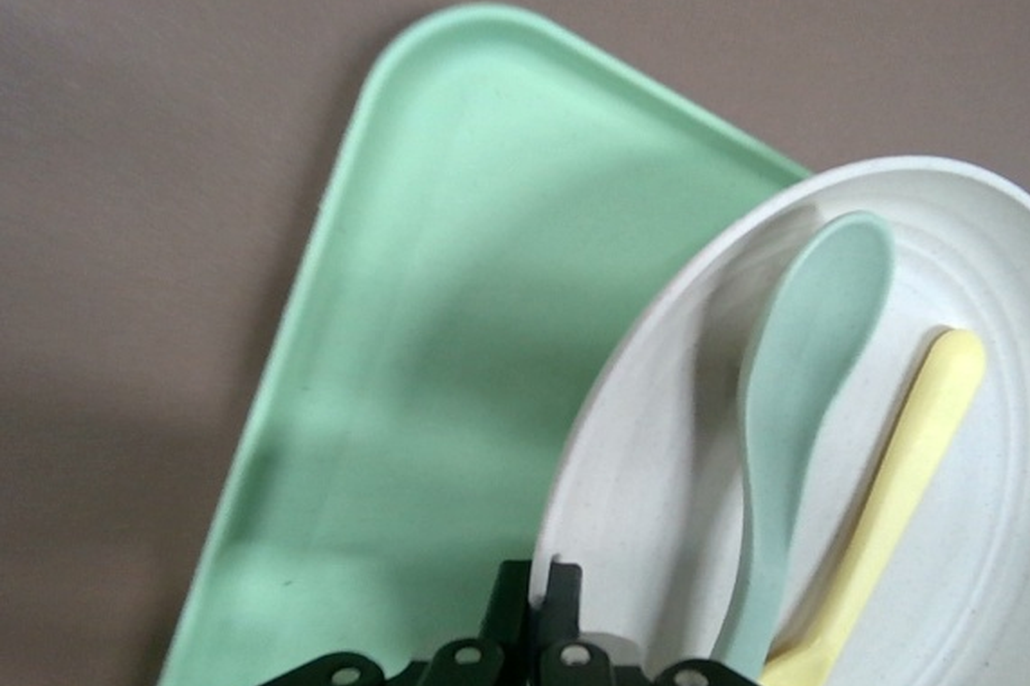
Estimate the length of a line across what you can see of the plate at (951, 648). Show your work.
Real size ≈ 13.6 cm
Edge pixels: (775, 640), (969, 165)
Size in pixels = √((969 - 775)² + (640 - 165)²) = 513 px
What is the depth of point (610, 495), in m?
0.165
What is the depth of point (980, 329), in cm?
19.8
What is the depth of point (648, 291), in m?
0.201
